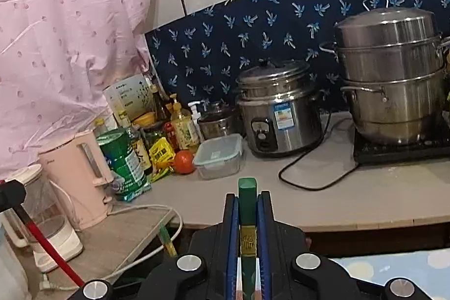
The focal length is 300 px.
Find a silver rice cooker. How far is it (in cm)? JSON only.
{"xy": [278, 97], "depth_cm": 86.0}
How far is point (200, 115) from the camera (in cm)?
122.4
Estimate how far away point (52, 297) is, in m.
0.463
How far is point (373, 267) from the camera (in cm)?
47.1
